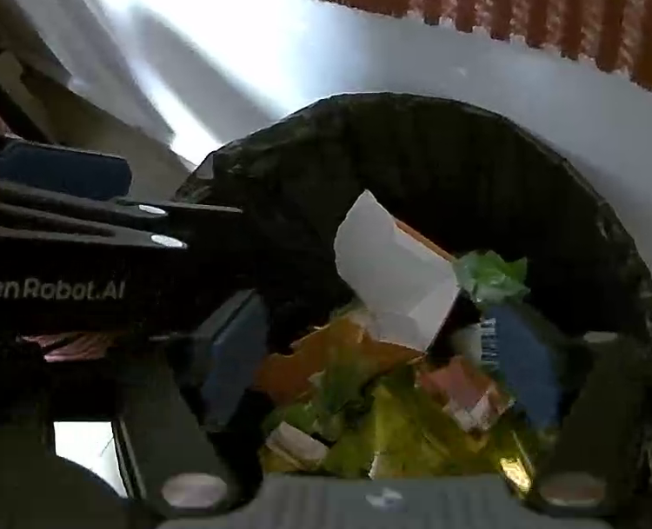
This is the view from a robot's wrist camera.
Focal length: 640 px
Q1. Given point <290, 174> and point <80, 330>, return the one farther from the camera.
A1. Point <290, 174>.

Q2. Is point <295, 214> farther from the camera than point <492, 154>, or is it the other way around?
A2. Point <295, 214>.

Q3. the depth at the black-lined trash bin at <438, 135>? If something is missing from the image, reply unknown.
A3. Approximately 363 mm.

